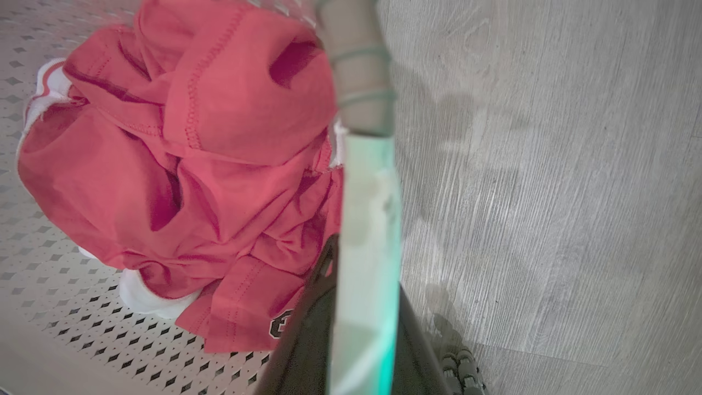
what's the real distance the point at (417, 122) to the point at (554, 69)
Report lengths in mm. Say it as you would aloud.
=> one hundred seventy-two millimetres
Which of the two, the point at (163, 188) or the point at (554, 69), is further from the camera?
=> the point at (554, 69)
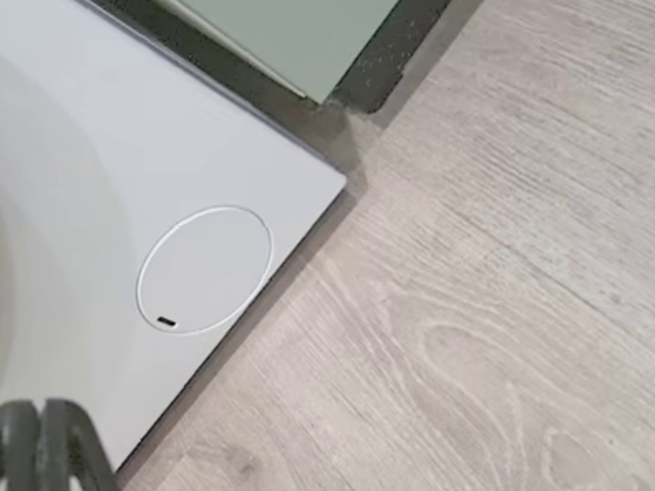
what's the real distance the point at (541, 130) to the point at (359, 476)
Report lengths in mm. Say it as you would aloud.
=> two hundred fifty-nine millimetres
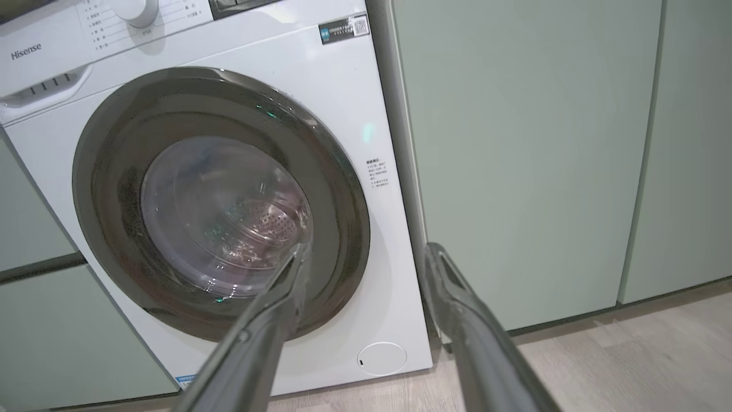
what's the real distance the point at (103, 156) to the point at (86, 47)
Report lengths in mm. Say it as you would aloud.
=> one hundred fifty-eight millimetres
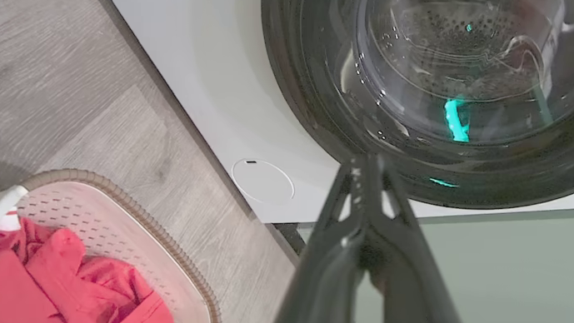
what's the real distance the point at (134, 116) to the point at (464, 305)
Report lengths in mm. Say it as you would aloud.
=> seven hundred fourteen millimetres
